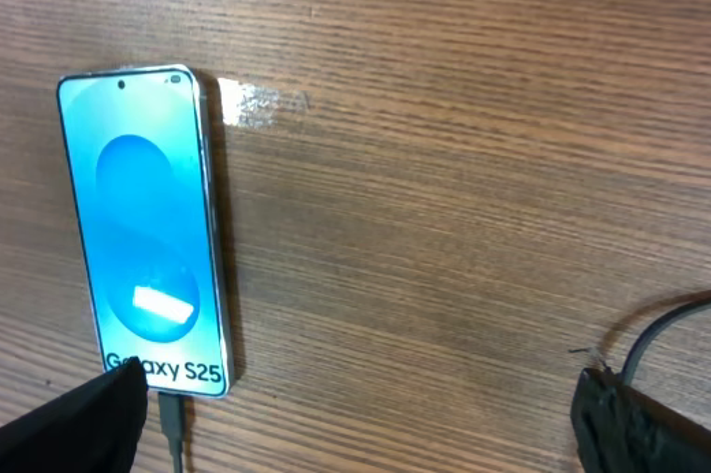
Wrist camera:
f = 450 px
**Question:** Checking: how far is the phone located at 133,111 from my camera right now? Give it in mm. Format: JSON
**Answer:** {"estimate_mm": 181}

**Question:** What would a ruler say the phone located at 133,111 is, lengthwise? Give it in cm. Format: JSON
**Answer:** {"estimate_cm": 14.5}

